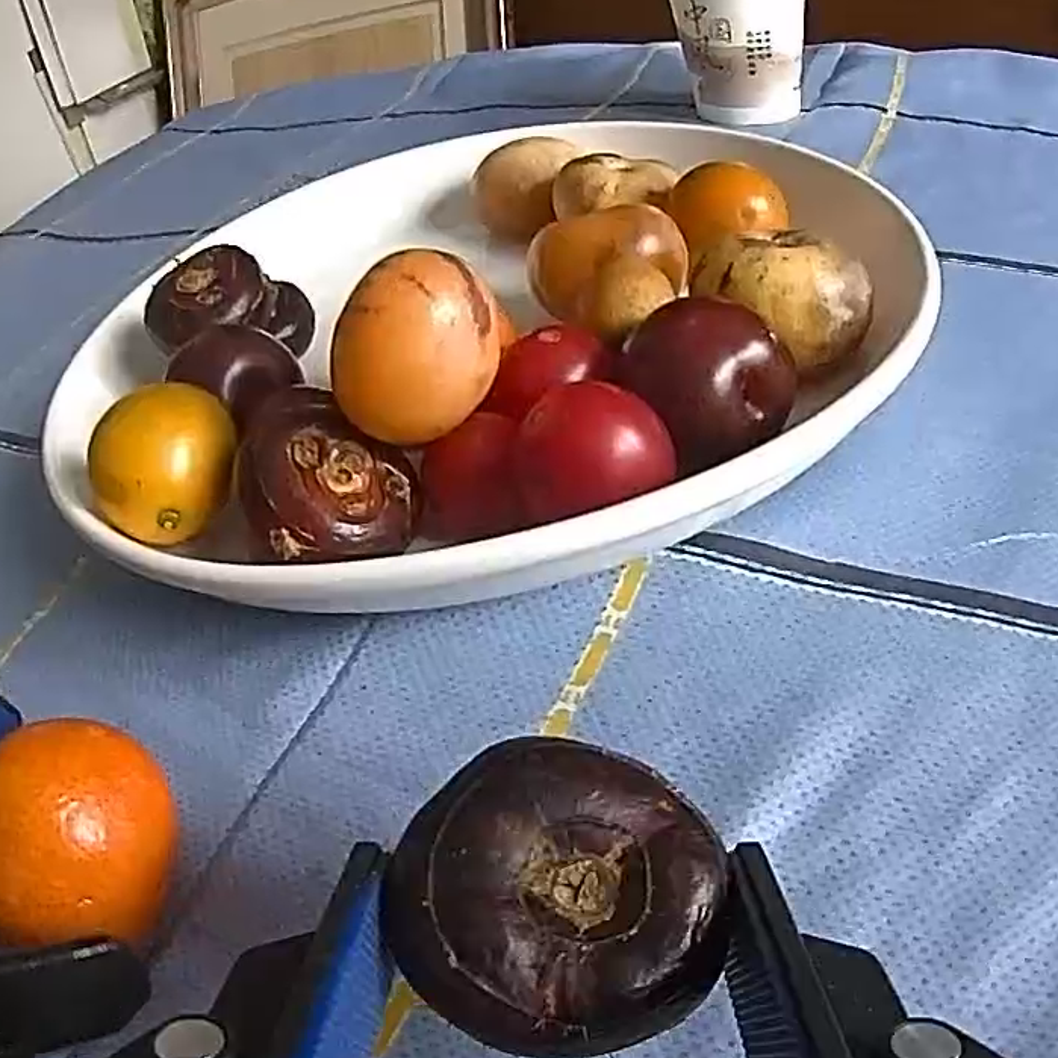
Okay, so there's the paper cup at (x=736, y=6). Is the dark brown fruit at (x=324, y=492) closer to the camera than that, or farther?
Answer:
closer
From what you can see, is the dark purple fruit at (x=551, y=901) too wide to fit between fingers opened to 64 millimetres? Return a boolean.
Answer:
false
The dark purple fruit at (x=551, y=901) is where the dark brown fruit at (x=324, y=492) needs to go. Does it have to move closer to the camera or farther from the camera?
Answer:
closer
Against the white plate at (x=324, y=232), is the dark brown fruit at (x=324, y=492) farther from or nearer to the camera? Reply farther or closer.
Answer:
closer
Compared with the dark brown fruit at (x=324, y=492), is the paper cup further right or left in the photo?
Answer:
right
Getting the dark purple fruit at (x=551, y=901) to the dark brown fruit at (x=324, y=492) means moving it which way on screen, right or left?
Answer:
left
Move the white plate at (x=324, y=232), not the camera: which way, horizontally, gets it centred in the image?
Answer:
right
